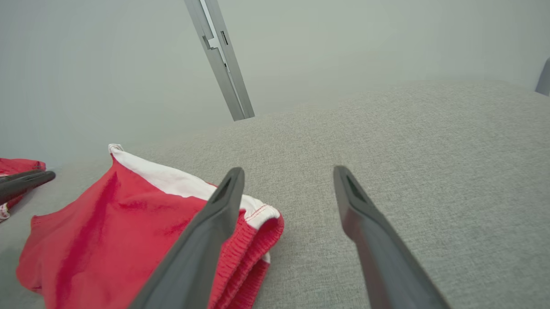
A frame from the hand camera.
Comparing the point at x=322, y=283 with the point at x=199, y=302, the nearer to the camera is the point at x=199, y=302.
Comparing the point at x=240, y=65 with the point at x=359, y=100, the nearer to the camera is the point at x=359, y=100.
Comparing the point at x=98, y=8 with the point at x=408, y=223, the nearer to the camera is the point at x=408, y=223.
